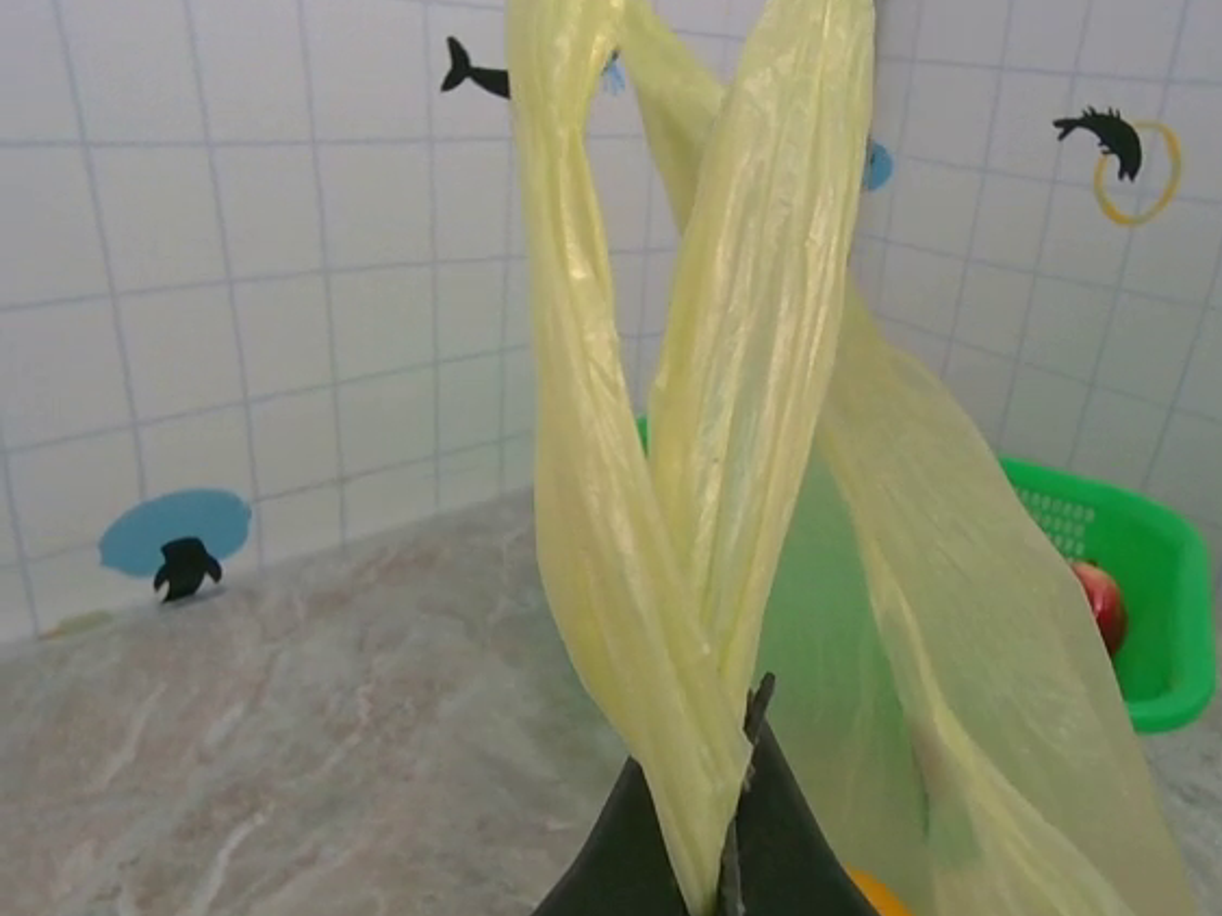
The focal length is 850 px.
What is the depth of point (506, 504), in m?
0.698
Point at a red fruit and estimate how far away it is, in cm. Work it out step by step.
Pixel: (1108, 589)
Edge pixels: (1090, 565), (1122, 641)
Apparent size = sqrt((1122 - 1090)^2 + (641 - 565)^2) = 82 px
True size: about 4.9 cm
Depth = focal length * true size / apparent size = 850 * 4.9 / 82 = 50.8 cm
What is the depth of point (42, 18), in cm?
43.4
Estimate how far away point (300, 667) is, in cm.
49.2
